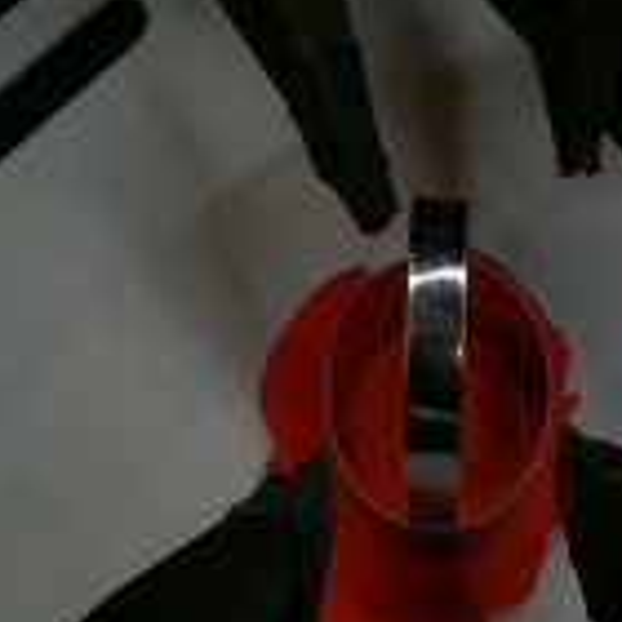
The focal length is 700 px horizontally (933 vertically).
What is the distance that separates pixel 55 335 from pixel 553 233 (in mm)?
177

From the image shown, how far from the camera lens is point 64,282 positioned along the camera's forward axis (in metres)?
0.264

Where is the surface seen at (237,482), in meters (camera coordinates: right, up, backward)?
(-0.023, -0.041, -0.227)

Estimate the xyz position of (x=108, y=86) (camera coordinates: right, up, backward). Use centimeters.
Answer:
(-7.8, 6.6, -29.5)

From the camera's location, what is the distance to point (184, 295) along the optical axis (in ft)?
0.836

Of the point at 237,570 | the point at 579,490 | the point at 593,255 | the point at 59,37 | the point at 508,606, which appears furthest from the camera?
the point at 59,37

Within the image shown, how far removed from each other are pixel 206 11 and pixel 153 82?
0.033 metres

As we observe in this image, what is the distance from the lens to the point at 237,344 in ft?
0.804

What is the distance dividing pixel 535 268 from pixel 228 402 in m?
0.111

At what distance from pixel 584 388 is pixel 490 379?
0.034 metres

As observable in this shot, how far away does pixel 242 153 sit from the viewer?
27.3 cm

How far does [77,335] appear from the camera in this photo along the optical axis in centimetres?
25.6

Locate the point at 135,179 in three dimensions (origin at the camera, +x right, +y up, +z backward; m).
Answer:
(-0.065, 0.036, -0.276)

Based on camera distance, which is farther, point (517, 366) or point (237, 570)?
point (517, 366)

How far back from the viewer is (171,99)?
288 millimetres

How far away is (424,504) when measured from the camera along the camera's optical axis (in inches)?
6.28

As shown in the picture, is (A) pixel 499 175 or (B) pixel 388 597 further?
(A) pixel 499 175

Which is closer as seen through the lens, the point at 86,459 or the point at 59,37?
the point at 86,459

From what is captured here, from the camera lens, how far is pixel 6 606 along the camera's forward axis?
22.5 cm

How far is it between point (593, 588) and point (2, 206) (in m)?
0.240

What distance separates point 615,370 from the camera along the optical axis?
0.220 metres

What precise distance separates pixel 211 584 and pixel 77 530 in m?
0.152

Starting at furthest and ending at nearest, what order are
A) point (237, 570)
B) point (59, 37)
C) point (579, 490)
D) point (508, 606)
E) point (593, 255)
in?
point (59, 37), point (593, 255), point (508, 606), point (579, 490), point (237, 570)
